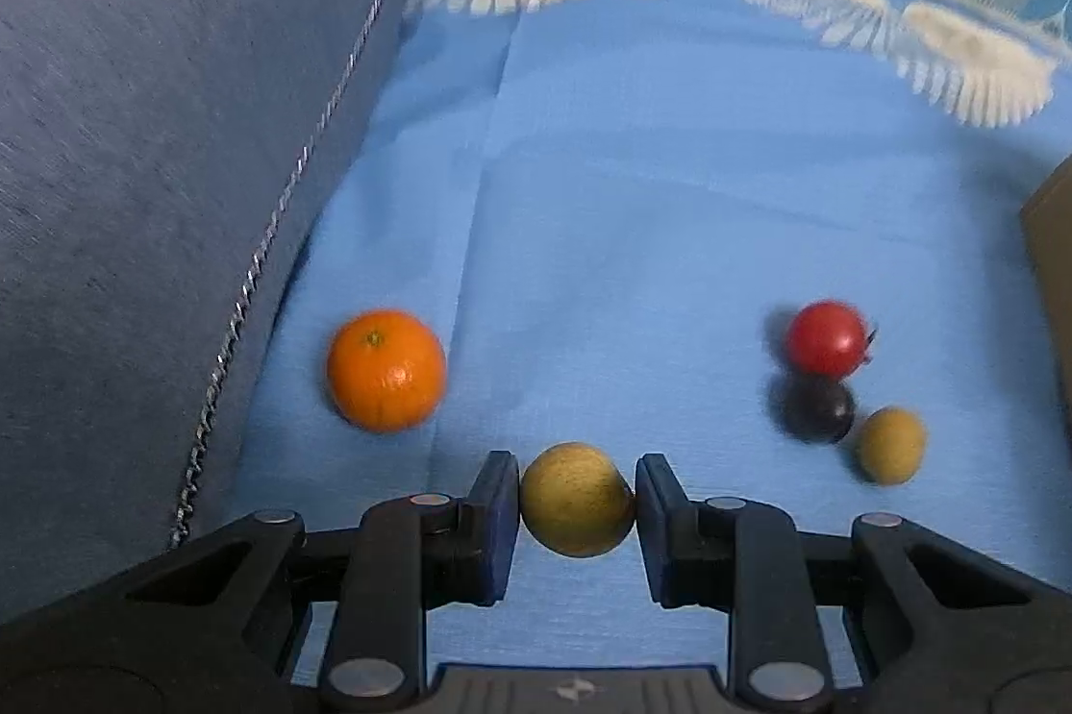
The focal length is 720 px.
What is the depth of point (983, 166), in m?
0.377
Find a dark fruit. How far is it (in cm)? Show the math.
Pixel: (817, 403)
Endpoints: (816, 442), (820, 375)
Size in pixels = √((820 − 816)² + (442 − 375)²) = 67 px
Actual size ≈ 2.5 cm
Distance from the camera = focal length × actual size ÷ size in pixels = 720 × 2.5 ÷ 67 = 26.9 cm
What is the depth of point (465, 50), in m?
0.343
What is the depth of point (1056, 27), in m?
0.469
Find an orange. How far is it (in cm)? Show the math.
Pixel: (385, 355)
Endpoints: (386, 310), (386, 431)
Size in pixels = 431 − 310 = 121 px
Actual size ≈ 3.9 cm
Distance from the camera = focal length × actual size ÷ size in pixels = 720 × 3.9 ÷ 121 = 23.2 cm
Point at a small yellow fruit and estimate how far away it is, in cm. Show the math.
Pixel: (577, 503)
Endpoints: (541, 455), (608, 550)
Size in pixels = √((608 − 541)² + (550 − 455)²) = 116 px
Actual size ≈ 2.4 cm
Distance from the camera = focal length × actual size ÷ size in pixels = 720 × 2.4 ÷ 116 = 14.9 cm
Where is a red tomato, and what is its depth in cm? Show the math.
Pixel: (828, 333)
Endpoints: (820, 375), (837, 302)
Size in pixels = √((837 − 820)² + (375 − 302)²) = 75 px
Actual size ≈ 2.9 cm
Distance from the camera = focal length × actual size ÷ size in pixels = 720 × 2.9 ÷ 75 = 27.8 cm
